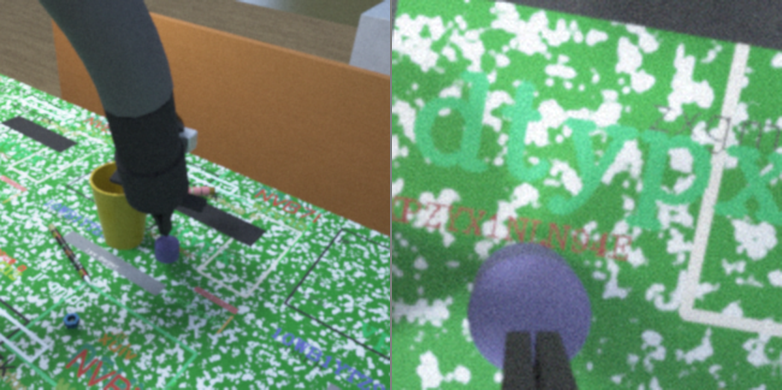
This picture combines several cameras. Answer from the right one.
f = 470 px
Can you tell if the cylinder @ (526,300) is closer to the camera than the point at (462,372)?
yep
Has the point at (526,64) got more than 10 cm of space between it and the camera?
yep
